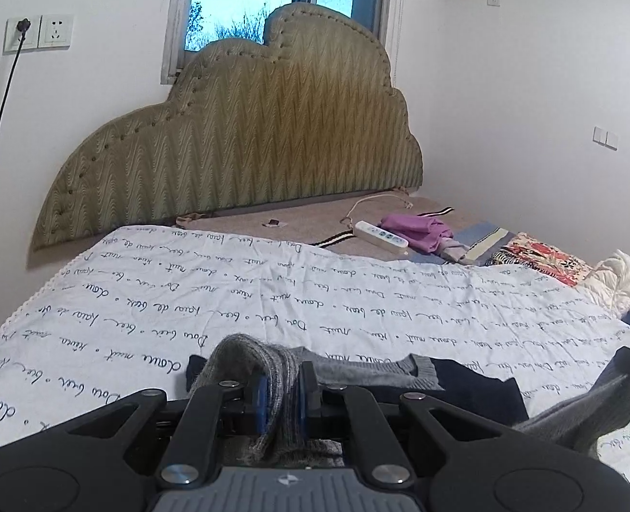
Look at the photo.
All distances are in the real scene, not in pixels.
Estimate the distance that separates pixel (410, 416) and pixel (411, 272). Roughly 28.7 inches.
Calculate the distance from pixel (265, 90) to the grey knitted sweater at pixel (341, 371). Roughly 36.9 inches.
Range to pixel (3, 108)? Roughly 20.2 inches.
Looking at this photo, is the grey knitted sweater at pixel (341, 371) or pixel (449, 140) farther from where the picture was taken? Pixel (449, 140).
